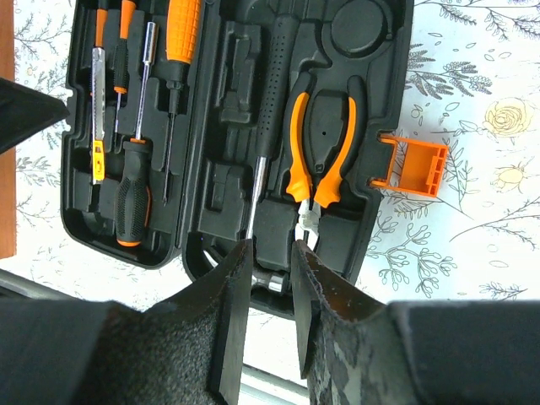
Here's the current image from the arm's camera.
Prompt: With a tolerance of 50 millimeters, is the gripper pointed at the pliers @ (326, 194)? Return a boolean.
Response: false

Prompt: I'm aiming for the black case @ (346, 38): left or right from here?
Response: That's right.

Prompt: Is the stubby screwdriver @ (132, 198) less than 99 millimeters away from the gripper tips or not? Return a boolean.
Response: false

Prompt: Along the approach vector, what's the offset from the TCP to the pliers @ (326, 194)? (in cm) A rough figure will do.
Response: About 8 centimeters, forward only.

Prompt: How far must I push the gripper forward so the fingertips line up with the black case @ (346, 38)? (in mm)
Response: Estimated 153 millimeters.

